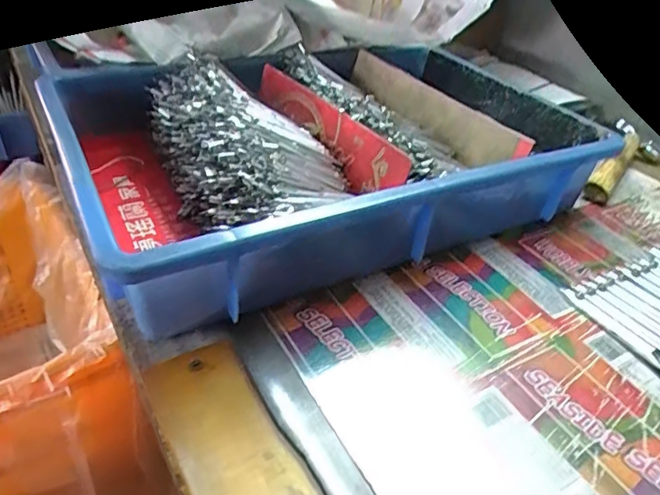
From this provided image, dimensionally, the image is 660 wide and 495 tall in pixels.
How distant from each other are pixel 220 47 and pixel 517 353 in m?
0.374

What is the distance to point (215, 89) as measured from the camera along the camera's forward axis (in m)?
0.414

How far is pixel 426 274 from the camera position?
40.2cm

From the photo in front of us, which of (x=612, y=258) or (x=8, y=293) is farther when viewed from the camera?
(x=8, y=293)

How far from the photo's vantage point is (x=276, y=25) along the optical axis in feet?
1.668

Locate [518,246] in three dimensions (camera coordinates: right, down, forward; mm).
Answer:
(159, -1, 441)

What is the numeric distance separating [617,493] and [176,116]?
0.399 meters

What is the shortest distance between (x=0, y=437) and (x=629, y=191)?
61.6 cm

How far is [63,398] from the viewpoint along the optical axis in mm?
447

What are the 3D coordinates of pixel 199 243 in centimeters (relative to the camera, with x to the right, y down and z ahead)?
(-7.1, -0.2, 28.7)

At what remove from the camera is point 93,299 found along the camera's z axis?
1.683 feet

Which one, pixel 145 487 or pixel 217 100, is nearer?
pixel 217 100

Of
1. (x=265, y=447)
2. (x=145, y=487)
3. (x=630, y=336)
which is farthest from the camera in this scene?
(x=145, y=487)

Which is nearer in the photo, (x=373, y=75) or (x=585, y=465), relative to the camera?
(x=585, y=465)

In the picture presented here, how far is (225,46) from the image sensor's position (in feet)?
1.642

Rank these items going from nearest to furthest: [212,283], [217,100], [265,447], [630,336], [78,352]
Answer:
1. [265,447]
2. [212,283]
3. [630,336]
4. [217,100]
5. [78,352]

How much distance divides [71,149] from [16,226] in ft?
0.682

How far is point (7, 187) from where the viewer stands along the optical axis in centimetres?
62.0

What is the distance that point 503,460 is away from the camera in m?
0.283

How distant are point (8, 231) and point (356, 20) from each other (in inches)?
19.20

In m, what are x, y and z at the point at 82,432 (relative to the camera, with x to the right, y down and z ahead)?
(-0.250, 0.187, 0.530)

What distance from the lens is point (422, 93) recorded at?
1.610 ft

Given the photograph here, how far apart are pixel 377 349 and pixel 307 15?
355 millimetres
